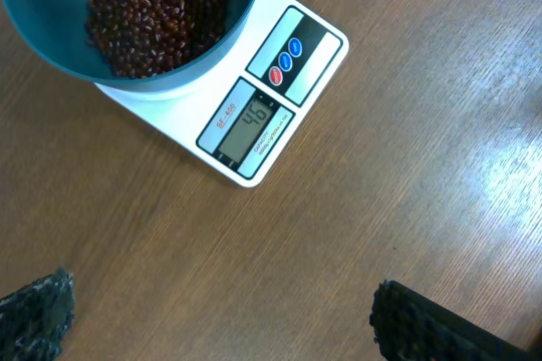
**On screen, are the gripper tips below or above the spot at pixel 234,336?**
Above

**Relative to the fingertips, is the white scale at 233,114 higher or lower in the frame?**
Higher

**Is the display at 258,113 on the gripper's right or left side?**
Right

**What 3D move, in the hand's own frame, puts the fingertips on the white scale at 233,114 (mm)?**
4 mm to the right; 3 mm up; 194 mm forward

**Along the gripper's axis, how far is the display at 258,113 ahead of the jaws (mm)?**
195 mm

